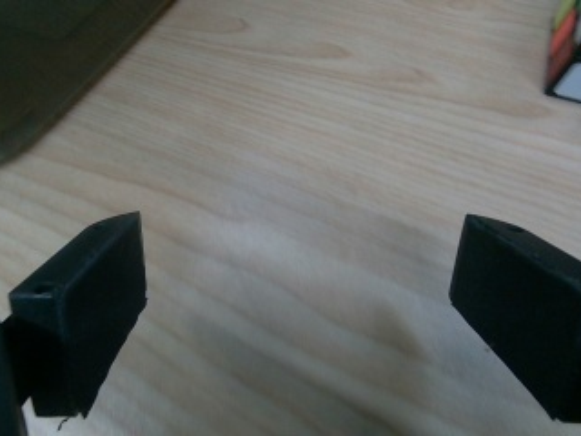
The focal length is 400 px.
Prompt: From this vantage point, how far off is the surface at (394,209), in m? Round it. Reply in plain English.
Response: That's 0.14 m.

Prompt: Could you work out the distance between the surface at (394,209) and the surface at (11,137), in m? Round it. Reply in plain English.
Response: The distance is about 0.15 m.

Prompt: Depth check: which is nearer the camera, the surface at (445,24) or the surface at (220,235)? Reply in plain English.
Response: The surface at (220,235) is the nearer one.

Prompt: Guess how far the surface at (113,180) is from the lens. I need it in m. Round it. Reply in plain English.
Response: I'd say 0.14 m.

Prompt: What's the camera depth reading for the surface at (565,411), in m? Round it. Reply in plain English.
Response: It's about 0.07 m away.

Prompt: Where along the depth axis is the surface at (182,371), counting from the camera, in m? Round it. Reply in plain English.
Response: I'd estimate 0.11 m.

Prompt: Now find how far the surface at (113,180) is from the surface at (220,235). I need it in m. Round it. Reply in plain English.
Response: It comes to 0.05 m.

